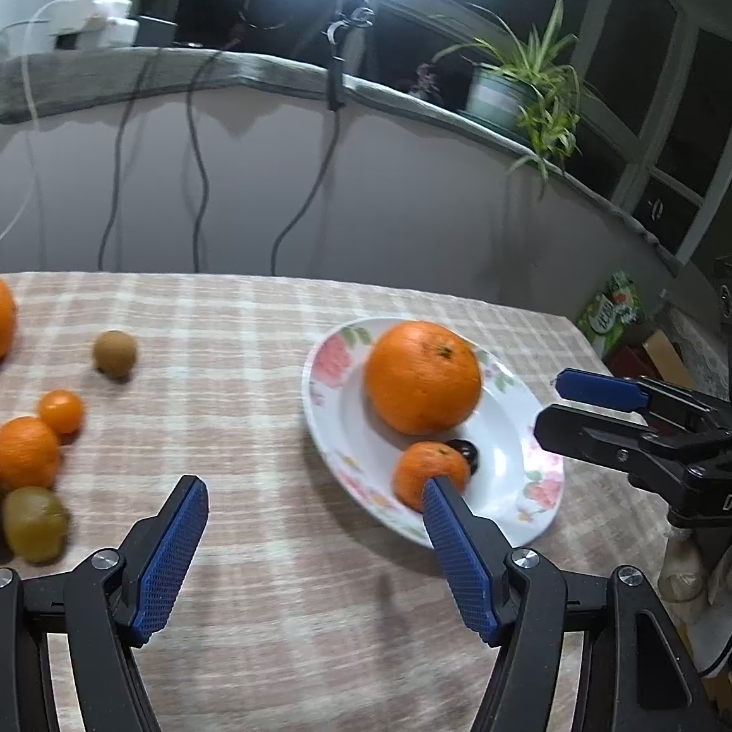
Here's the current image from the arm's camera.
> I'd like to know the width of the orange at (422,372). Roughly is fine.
~7 cm
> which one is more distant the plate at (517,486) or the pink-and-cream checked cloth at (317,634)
The plate
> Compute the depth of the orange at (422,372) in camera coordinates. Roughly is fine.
~20 cm
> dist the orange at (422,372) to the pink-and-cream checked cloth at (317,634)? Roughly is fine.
~14 cm
